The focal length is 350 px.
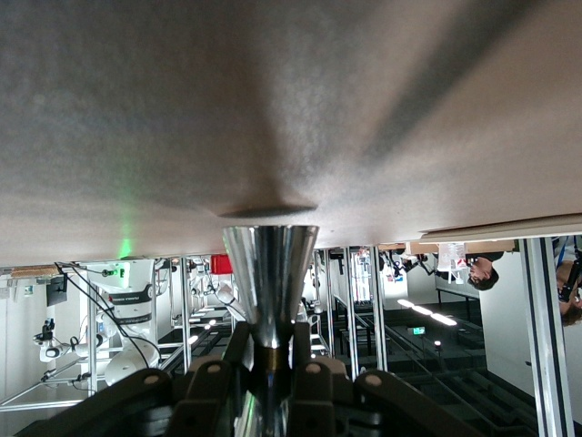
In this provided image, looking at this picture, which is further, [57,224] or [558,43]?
[57,224]

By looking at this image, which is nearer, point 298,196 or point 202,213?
point 298,196

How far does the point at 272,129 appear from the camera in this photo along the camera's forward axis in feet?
0.19

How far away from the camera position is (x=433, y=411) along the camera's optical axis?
3.77 inches

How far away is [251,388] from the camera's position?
0.14m

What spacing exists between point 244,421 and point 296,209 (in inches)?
3.44

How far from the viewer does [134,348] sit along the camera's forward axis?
1.08m

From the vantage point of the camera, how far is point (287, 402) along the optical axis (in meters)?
0.13

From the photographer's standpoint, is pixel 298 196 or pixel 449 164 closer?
pixel 449 164

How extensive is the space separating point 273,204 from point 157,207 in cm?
4.2

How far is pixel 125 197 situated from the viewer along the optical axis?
4.08 inches

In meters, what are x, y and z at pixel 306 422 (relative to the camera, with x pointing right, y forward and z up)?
(0.003, 0.086, -0.049)

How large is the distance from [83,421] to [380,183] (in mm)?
105

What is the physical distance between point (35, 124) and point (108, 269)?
118.0cm

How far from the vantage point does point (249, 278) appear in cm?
13.5

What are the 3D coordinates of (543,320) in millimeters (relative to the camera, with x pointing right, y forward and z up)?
(448, 628, -175)

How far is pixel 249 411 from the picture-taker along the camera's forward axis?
5.30 inches

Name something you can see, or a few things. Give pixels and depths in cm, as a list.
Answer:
- small metal cup (271,264): 13.1 cm
